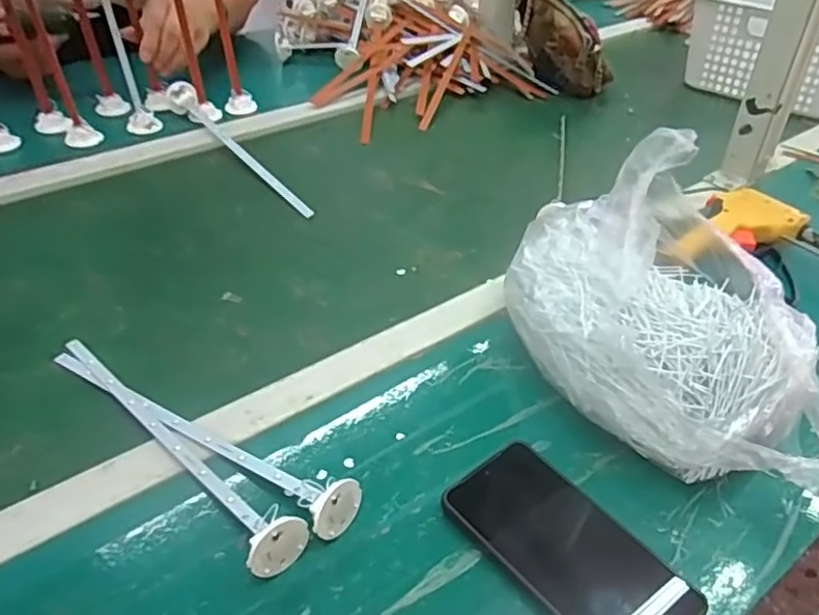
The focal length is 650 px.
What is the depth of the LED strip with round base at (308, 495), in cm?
45.0
